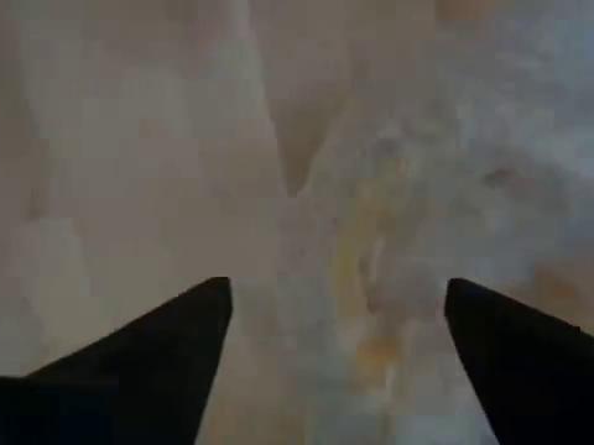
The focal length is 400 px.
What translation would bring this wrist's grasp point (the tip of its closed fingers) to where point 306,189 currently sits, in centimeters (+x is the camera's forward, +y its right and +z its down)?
(9.3, -0.6, -3.5)

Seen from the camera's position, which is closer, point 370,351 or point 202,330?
point 202,330

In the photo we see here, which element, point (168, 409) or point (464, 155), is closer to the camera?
point (168, 409)

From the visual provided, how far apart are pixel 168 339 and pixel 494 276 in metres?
0.183

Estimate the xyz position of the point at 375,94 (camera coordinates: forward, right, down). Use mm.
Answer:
(190, 37, -61)

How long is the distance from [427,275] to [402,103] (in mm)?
88

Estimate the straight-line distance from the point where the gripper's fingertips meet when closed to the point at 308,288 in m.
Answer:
0.105

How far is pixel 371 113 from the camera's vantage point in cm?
19.2

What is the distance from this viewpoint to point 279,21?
0.187 metres

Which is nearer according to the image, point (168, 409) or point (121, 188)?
point (168, 409)

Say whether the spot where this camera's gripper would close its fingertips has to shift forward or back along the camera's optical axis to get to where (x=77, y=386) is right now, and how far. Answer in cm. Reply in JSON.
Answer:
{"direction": "back", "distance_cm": 6.3}

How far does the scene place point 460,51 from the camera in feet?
0.604

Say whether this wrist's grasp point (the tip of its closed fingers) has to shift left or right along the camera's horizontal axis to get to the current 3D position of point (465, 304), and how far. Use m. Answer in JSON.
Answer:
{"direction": "right", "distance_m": 0.029}

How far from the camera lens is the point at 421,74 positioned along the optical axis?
18.7 centimetres

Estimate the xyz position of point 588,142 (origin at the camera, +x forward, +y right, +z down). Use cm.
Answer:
(18.8, 13.8, -3.8)

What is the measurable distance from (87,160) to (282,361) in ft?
0.490

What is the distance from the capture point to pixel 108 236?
21.2 cm

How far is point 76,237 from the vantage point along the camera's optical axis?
0.214m

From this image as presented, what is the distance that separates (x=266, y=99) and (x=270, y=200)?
4.9cm

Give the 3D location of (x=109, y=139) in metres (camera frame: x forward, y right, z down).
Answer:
(0.202, -0.095, -0.042)

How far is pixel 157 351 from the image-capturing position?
0.213ft

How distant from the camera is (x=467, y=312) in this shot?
9.3 cm

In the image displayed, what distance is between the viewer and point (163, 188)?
205mm

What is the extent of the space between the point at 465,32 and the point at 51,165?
214mm

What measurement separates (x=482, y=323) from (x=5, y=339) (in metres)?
0.256
